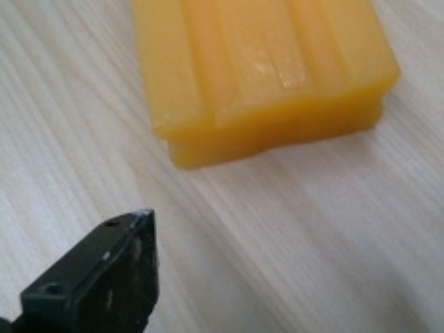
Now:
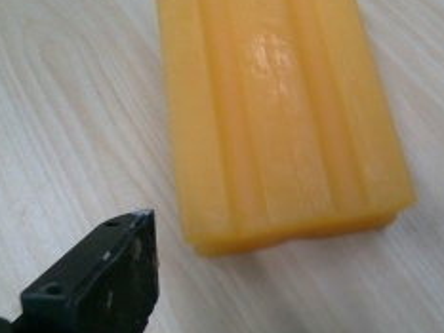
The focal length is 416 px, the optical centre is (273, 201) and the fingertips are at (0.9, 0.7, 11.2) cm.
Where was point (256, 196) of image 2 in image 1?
[228, 82]
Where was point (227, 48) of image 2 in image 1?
out of view
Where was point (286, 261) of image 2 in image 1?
[272, 169]
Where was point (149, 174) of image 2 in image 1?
[122, 96]
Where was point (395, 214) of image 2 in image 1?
[381, 99]
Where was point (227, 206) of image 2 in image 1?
[198, 93]
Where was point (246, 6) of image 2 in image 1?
out of view
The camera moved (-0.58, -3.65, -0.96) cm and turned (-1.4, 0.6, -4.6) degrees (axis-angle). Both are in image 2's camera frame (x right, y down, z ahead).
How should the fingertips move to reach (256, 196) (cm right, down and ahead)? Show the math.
Match in image 1: (228, 82)
Lens distortion: small
Without the rotation = (228, 82) rotated by (1.4, -0.6, 4.6) degrees = (233, 67)
Parallax in y = 67 - 196 = -129 px
Pixels from centre = 67 - 201 = -134 px
Depth = (focal length · move down - pixels from centre · move ahead) / parallax = (416 · (-3.65) - (-134) · (-0.96)) / (-129) = (-1518.4 - 128.64) / (-129) = -1647.04 / (-129) = 12.8 cm
Right of the camera = (x - centre x) · depth / focal length = (256 - 273) · 12.8 / 416 = -0.5 cm
Down from the camera = (y - centre y) · depth / focal length = (196 - 201) · 12.8 / 416 = -0.2 cm
Offset = (right, down, depth) - fingertips = (-0.5, -0.2, 12.8) - (0.9, 0.7, 11.2) = (-1.4, -0.9, 1.6) cm
Between the fingers? no
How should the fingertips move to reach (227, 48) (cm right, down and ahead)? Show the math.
Match in image 1: out of view, so can't triangulate
Depth by eye ≈ 14.1 cm
Right of the camera = (x - centre x) · depth / focal length = (227 - 273) · 14.1 / 416 = -1.6 cm
Down from the camera = (y - centre y) · depth / focal length = (48 - 201) · 14.1 / 416 = -5.2 cm
Offset = (right, down, depth) - fingertips = (-1.6, -5.2, 14.1) - (0.9, 0.7, 11.2) = (-2.5, -5.9, 2.9) cm
Between the fingers? no
